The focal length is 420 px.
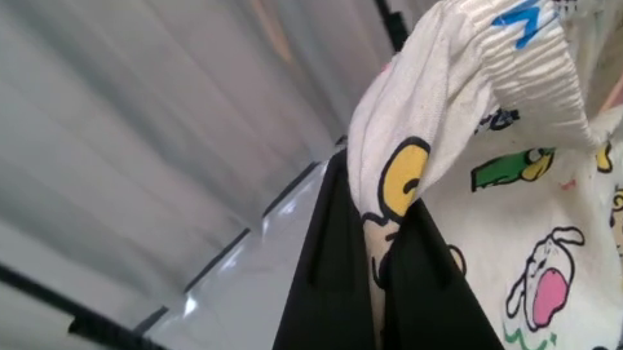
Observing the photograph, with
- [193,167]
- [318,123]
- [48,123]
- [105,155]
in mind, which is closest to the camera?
[48,123]

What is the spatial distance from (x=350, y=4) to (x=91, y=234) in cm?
114.9

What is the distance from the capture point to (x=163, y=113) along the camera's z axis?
4.322ft

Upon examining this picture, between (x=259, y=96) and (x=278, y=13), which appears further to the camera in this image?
(x=259, y=96)

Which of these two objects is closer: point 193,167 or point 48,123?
point 48,123

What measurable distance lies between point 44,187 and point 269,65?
0.763 m

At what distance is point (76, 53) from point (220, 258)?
33.50 inches

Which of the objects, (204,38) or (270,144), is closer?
(204,38)

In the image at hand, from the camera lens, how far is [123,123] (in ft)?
4.087

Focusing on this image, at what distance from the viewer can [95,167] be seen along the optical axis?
1260 millimetres

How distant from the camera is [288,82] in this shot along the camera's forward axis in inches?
57.82

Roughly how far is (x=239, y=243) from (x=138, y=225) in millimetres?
372

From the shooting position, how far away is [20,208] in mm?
1163

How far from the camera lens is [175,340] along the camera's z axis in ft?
4.865

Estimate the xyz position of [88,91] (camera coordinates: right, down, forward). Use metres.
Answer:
(-0.603, -0.228, 1.153)

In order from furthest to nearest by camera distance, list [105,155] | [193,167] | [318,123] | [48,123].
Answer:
[318,123]
[193,167]
[105,155]
[48,123]

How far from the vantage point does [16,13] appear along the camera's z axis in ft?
3.242

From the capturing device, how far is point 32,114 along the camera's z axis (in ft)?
3.603

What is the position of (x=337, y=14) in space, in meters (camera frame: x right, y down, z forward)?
(0.094, -0.557, 1.449)

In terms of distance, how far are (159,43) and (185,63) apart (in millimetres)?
100

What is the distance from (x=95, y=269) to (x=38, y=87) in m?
0.579

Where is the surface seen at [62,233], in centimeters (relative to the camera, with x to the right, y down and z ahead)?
(-73.3, 17.2, 126.1)

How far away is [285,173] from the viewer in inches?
65.24
